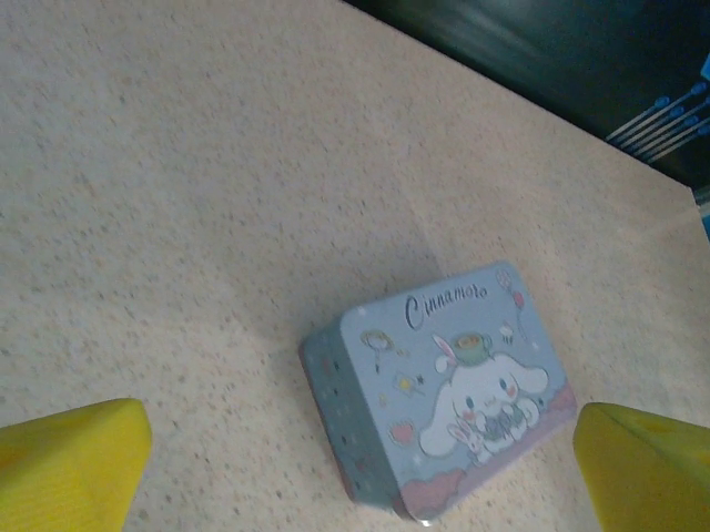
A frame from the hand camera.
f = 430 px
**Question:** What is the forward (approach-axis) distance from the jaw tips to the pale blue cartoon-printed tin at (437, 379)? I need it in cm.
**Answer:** Projected onto the approach axis, the distance from the fingertips to the pale blue cartoon-printed tin at (437, 379) comes to 14.5 centimeters.

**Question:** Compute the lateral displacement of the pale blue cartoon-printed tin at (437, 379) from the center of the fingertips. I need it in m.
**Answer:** The lateral move that lines the hand up with the pale blue cartoon-printed tin at (437, 379) is 0.049 meters to the right.

